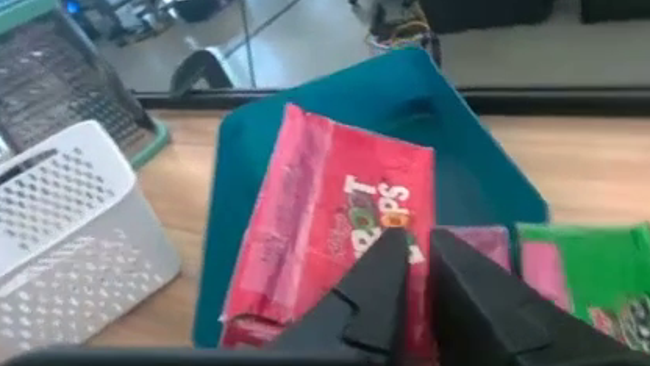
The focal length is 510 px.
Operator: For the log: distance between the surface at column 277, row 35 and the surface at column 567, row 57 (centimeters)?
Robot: 197.0 cm.
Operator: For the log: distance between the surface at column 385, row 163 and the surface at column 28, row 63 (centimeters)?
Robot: 51.8 cm.
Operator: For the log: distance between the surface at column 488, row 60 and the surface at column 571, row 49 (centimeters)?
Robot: 35.0 cm.
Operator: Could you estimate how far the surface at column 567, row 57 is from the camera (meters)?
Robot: 1.979 m.
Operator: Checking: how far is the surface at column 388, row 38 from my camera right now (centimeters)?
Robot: 267.4 cm.
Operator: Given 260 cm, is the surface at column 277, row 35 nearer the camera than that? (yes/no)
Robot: No.
